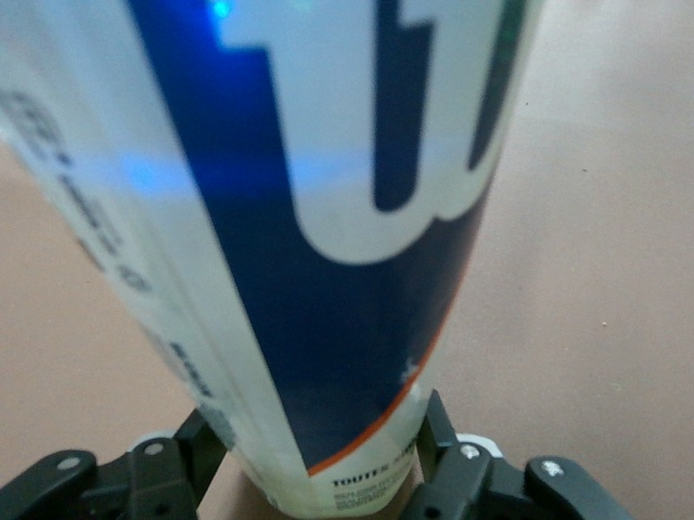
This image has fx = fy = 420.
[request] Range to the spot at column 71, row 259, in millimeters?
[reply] Roughly 282 millimeters from the viewpoint.
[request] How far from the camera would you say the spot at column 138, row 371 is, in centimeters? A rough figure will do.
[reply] Around 22 centimeters.
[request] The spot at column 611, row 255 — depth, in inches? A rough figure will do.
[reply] It's roughly 11 inches from the lens.
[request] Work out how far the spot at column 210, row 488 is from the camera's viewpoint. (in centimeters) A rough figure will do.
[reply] Depth: 18 centimeters.
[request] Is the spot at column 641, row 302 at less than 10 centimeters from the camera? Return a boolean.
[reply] false
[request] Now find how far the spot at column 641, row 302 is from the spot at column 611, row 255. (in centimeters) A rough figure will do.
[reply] My estimate is 4 centimeters.
